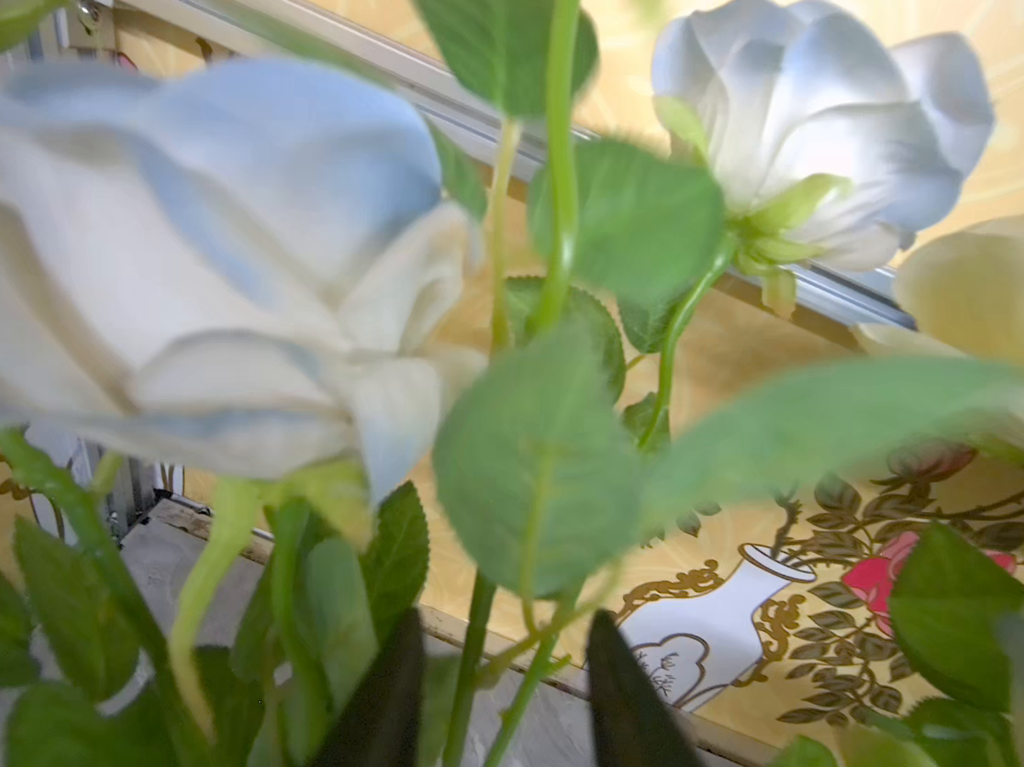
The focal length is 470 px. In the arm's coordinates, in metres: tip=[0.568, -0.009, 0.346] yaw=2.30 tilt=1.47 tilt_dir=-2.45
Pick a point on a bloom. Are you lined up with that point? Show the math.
Bloom: at (120, 215)
Spot straight below the gripper: (499, 633)
Gap right in the image ≈ -0.064 m
Gap up in the image ≈ -0.001 m
Image right, in the arm's axes = (cos(yaw), sin(yaw)) = (cos(2.30), sin(2.30)) = (-0.666, 0.746)
Image up, in the arm's axes = (-sin(yaw), cos(yaw)) = (-0.746, -0.666)
Move = gap right · image right + gap up · image up = -0.064 · (-0.666, 0.746) + (-0.001) · (-0.746, -0.666) = (0.043, -0.047) m
Goal = tip + move = (0.568, -0.009) + (0.043, -0.047) = (0.611, -0.056) m
Distance to move = √(0.043² + (-0.047)²) = 0.064 m
Lined up (within 0.02 m)? 0.064 ≥ 0.02, so no
